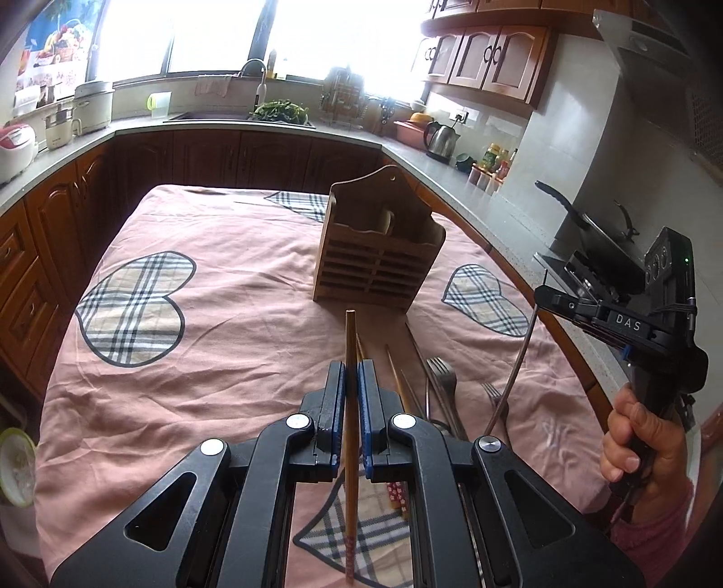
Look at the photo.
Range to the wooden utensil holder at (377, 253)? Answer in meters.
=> 0.336 m
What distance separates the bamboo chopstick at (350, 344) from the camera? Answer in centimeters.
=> 12.5 cm
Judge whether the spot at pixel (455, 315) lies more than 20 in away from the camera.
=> no
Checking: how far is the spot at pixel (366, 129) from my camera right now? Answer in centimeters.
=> 156.2 cm
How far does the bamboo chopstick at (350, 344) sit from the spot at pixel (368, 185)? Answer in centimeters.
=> 27.0 cm
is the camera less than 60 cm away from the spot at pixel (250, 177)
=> no
